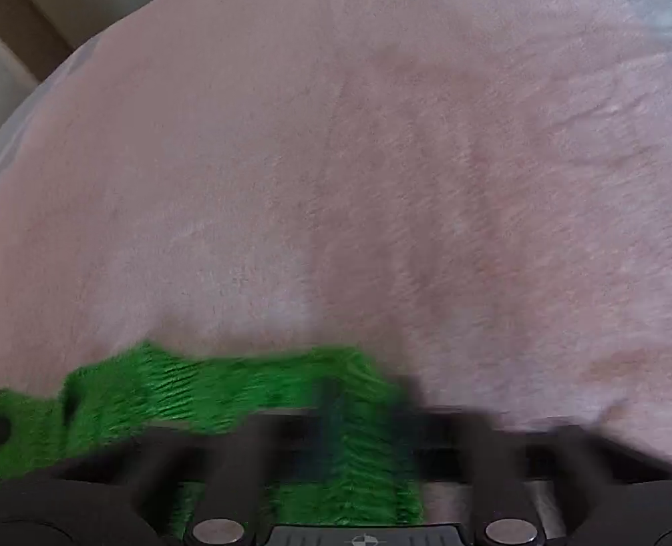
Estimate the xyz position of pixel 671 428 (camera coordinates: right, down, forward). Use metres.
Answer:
(0.101, 0.048, 0.120)

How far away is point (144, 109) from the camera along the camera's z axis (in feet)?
1.527

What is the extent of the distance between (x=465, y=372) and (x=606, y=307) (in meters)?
0.054

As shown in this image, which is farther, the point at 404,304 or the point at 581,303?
the point at 404,304

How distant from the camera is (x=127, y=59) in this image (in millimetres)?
657

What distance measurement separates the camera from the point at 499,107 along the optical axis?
0.226 m

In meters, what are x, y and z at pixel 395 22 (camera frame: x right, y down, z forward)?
(0.040, -0.177, 0.318)

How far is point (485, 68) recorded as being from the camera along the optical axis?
247 millimetres

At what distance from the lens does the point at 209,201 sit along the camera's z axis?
0.300 metres

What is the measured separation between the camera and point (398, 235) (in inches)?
8.38

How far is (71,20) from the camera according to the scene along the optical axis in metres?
2.552

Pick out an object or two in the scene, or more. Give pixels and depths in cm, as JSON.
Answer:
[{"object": "garment", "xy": [206, 394], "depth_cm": 17.2}, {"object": "pink blanket", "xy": [466, 139], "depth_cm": 22.5}]

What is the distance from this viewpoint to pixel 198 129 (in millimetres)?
369

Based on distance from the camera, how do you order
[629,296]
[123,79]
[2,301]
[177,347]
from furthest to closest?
[123,79] → [2,301] → [177,347] → [629,296]

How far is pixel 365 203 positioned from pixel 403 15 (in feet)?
0.589

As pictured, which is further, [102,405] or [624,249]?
[102,405]

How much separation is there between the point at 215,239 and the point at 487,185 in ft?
0.498

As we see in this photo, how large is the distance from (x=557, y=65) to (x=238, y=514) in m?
0.251
